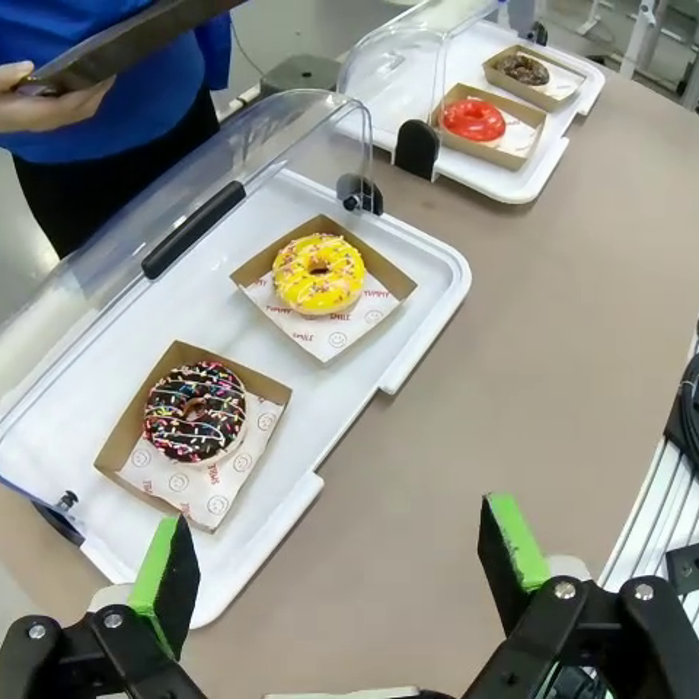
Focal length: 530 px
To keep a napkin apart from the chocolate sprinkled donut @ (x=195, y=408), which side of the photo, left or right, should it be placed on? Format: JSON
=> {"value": "right"}
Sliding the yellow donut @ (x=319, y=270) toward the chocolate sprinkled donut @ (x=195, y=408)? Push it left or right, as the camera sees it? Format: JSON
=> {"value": "left"}
